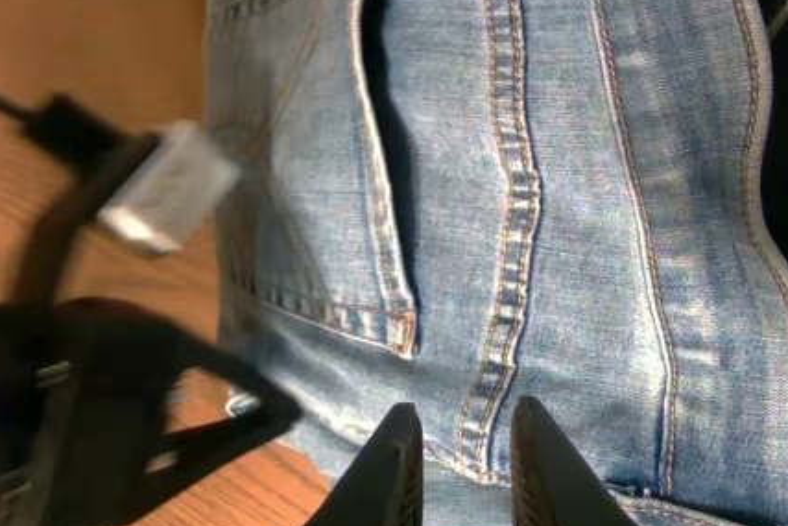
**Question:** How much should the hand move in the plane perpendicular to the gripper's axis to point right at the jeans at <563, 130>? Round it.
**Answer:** Move 3 centimeters right and 2 centimeters up.

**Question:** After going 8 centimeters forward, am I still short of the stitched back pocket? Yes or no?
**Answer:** yes

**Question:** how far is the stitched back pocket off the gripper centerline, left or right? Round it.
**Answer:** Around 7 centimeters left.

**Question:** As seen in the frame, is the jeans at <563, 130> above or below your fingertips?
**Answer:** The jeans at <563, 130> appears above the fingertips in the frame.

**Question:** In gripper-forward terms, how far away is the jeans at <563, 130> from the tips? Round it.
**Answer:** 13 centimeters ahead.

